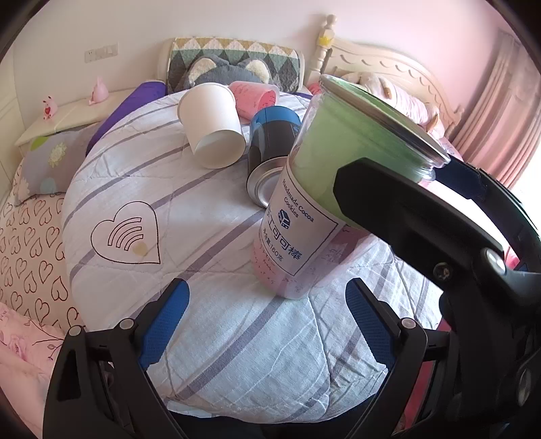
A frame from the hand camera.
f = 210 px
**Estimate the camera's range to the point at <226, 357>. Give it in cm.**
roughly 11.1 cm

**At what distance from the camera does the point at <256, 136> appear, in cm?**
roughly 18.8 cm

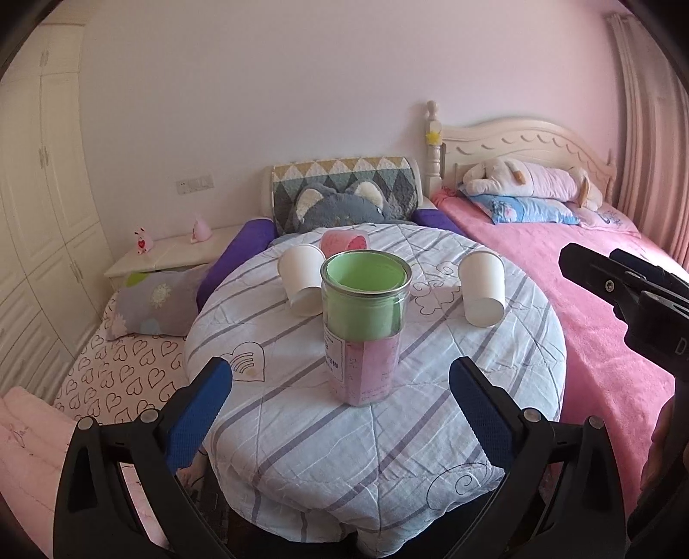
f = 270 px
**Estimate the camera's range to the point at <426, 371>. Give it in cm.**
roughly 26.1 cm

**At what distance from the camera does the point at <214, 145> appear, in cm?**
roughly 117.7 cm

